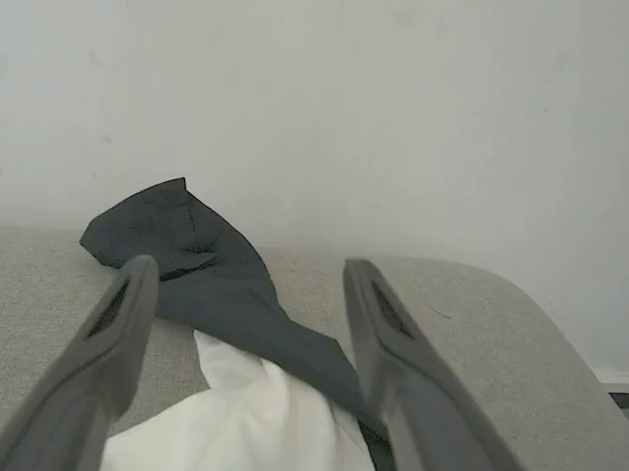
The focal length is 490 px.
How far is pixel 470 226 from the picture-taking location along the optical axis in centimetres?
63.1

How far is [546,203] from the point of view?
0.623m

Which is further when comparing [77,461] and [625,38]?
[625,38]

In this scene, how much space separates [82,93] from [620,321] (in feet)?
2.573

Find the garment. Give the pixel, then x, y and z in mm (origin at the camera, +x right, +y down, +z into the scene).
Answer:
(234, 448), at (-36, 95, 219)

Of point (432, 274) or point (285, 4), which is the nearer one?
point (285, 4)

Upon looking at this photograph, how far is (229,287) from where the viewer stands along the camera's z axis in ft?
1.207

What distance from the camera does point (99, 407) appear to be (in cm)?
7.7

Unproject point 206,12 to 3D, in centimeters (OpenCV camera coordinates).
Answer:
(-10.1, -21.0, 43.9)

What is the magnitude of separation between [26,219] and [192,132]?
9.29 inches

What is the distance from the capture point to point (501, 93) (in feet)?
1.738

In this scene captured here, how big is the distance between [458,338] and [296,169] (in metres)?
0.250

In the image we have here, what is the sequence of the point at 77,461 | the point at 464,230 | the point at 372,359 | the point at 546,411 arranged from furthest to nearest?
the point at 464,230
the point at 546,411
the point at 372,359
the point at 77,461

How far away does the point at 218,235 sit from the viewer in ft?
1.414

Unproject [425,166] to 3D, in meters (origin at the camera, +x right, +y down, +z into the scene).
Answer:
(0.124, -0.079, 0.572)

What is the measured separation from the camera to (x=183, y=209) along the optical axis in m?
0.430

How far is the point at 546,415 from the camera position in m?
0.373

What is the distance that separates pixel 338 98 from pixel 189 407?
1.149 ft
